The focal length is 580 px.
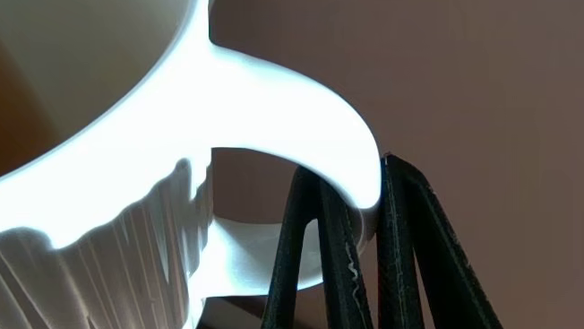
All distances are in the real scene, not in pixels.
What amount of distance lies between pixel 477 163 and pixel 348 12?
176mm

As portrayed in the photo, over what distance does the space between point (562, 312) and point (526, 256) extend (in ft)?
0.22

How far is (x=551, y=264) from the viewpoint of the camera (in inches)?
20.39

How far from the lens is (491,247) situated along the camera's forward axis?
538mm

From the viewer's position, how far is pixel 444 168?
0.53 m

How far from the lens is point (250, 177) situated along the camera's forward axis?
63.8 centimetres

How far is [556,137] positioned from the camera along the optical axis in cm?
47.2

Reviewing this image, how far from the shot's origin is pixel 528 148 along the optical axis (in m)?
0.49

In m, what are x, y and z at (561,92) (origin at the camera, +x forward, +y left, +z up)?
(0.458, -0.216, 0.057)

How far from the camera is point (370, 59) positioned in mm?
521

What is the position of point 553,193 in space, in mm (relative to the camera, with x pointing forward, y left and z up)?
(491, -226, -25)

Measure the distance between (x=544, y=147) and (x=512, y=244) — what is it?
10.1cm

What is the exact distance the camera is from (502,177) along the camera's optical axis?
0.51 meters

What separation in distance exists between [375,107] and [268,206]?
17.7 centimetres

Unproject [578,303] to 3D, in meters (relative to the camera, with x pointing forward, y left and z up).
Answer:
(0.520, -0.266, -0.130)

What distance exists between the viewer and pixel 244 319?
2.290 ft
